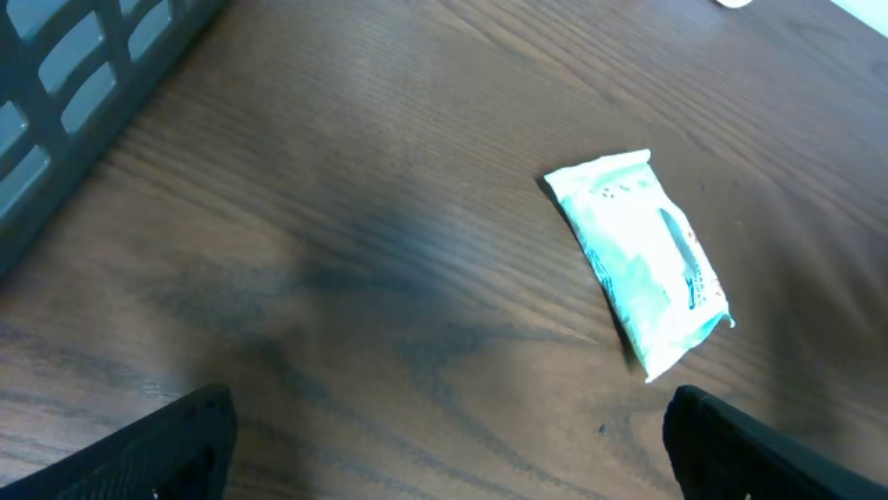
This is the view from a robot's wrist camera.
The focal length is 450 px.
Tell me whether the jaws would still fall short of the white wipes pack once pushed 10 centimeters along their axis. yes
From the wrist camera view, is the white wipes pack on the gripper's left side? no
